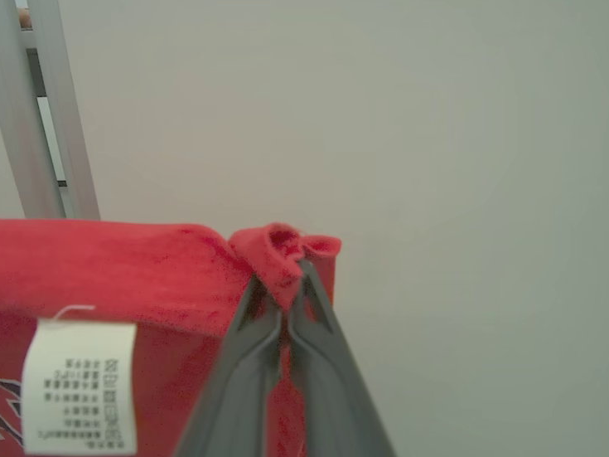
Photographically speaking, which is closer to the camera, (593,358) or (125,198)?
(125,198)

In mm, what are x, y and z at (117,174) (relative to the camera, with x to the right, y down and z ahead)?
(-207, -60, 437)

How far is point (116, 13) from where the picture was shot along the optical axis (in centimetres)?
37.0

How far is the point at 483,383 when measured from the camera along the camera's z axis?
0.574 m

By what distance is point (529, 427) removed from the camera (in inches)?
23.97

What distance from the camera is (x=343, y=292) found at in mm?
514

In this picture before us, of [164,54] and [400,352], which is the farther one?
[400,352]

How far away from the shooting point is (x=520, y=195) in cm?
48.7

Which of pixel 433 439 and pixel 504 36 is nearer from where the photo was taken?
pixel 504 36

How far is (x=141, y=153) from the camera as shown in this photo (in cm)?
43.4

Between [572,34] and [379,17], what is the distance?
7.89 inches

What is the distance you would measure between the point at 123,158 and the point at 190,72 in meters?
0.117

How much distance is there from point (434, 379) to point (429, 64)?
1.312ft

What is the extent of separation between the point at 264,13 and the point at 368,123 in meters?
0.152

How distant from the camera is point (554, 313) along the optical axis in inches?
21.39

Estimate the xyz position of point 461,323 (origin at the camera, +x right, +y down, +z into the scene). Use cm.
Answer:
(19.9, 12.2, 53.9)

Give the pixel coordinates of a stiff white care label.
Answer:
(79, 387)

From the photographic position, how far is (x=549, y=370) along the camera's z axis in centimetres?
57.4
